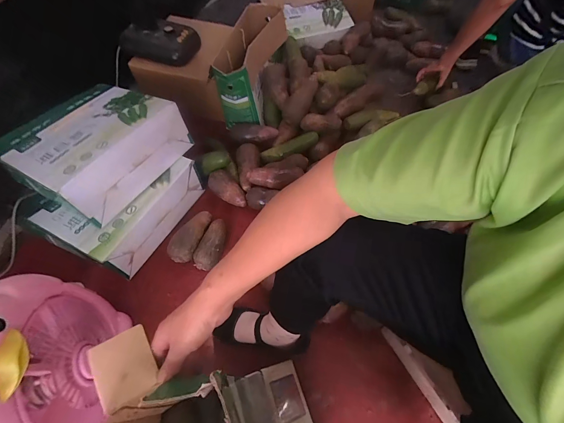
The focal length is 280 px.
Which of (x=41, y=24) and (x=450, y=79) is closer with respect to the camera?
(x=41, y=24)

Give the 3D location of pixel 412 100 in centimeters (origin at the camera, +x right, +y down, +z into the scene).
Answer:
(53.5, -45.4, 113.7)

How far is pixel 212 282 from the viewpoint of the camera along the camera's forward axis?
31.5cm

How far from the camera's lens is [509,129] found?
16.7cm

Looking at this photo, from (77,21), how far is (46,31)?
3.72 inches

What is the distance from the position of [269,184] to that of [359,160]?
2.006 feet

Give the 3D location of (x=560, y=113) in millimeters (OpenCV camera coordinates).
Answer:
(153, -54, 153)

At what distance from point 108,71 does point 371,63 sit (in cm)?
104.3

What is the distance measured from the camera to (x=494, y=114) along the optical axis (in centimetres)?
18.1

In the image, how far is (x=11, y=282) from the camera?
0.456m

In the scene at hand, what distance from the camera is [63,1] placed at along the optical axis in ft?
2.671

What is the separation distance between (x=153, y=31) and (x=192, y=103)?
24.9 centimetres

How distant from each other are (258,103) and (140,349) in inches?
33.38

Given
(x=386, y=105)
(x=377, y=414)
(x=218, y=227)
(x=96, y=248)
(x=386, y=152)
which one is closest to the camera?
(x=386, y=152)

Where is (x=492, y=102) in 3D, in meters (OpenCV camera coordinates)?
(0.138, -0.072, 0.182)

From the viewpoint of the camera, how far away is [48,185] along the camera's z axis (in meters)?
0.590

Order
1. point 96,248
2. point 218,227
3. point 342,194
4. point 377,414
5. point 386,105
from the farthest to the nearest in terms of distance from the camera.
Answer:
point 386,105 → point 218,227 → point 96,248 → point 377,414 → point 342,194

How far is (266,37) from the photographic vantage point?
1071 mm

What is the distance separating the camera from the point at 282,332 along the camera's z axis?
1.849 ft

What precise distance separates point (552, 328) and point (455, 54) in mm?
1061

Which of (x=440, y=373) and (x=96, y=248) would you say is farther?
(x=96, y=248)

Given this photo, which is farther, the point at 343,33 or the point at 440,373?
the point at 343,33

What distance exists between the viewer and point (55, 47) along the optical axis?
2.872ft
